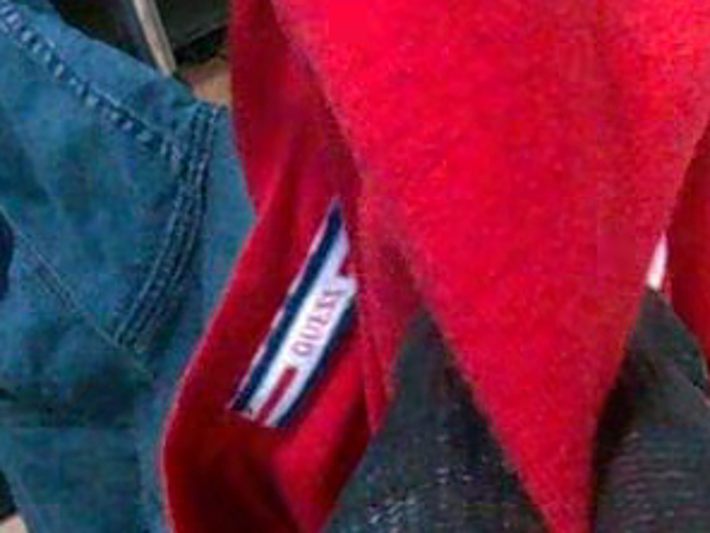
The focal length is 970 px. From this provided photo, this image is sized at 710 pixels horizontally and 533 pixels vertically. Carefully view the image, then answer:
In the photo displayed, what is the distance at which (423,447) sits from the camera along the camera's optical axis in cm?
6.2

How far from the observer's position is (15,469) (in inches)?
24.51

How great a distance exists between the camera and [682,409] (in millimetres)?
64

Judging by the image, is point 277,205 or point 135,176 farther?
point 135,176

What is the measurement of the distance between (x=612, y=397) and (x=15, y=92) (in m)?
0.43

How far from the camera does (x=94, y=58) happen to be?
0.44 meters

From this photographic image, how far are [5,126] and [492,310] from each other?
44.6cm

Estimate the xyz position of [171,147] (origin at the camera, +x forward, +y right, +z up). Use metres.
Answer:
(0.433, -0.080, 0.053)

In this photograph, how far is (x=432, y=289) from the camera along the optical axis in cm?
6.1

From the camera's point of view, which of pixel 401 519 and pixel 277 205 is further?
pixel 277 205

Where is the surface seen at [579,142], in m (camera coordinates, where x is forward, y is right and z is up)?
(0.062, 0.015, 0.008)

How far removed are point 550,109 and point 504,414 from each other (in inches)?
0.78

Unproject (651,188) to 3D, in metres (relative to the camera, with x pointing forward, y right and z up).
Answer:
(0.068, 0.021, 0.006)

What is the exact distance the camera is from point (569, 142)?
0.06 m

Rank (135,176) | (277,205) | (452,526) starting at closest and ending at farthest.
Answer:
(452,526)
(277,205)
(135,176)

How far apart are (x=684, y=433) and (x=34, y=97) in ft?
1.41

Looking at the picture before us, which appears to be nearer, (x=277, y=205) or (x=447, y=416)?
(x=447, y=416)

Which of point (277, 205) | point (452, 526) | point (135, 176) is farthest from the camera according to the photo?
point (135, 176)

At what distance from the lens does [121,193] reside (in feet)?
1.49

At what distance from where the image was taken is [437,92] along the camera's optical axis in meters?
0.06

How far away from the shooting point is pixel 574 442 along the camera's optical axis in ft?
0.21
